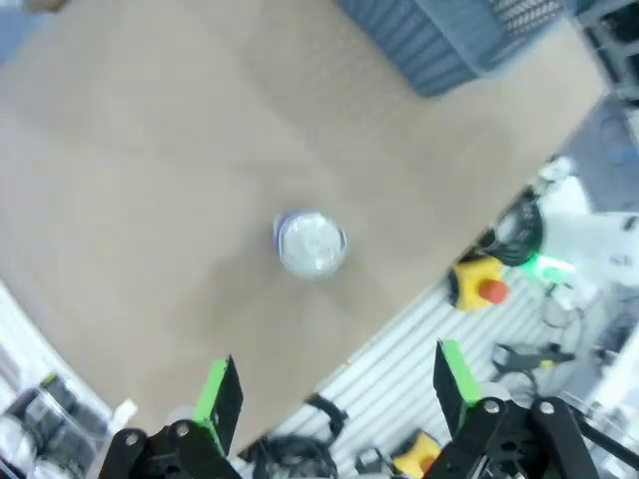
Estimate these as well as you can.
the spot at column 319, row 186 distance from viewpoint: 39.8 centimetres
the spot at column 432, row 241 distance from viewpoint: 43.2 centimetres
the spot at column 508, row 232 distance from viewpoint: 59.9 centimetres
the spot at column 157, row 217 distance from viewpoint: 36.8 centimetres
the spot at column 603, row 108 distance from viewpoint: 140.2 centimetres
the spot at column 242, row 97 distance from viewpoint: 37.0 centimetres
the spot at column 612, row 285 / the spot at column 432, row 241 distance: 65.5 centimetres
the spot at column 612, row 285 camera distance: 69.4 centimetres
